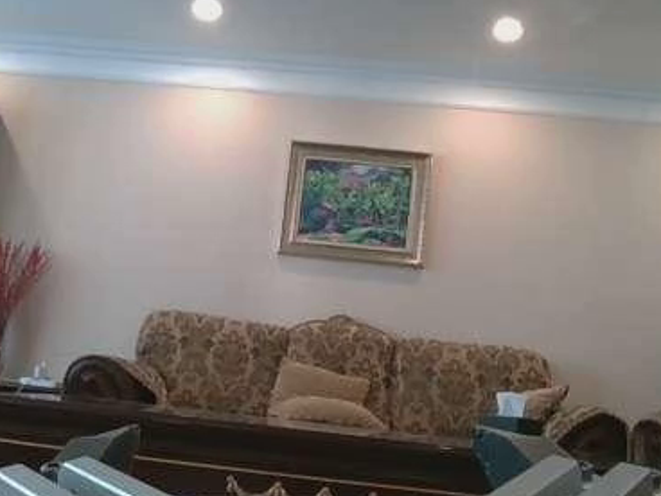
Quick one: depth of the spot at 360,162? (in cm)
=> 406.0 centimetres
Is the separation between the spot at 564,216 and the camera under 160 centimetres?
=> No
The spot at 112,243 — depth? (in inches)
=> 154.4 inches
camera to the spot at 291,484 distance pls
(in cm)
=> 161.1 centimetres
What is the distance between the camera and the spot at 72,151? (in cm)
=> 404.1 centimetres
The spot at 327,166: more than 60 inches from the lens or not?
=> Yes
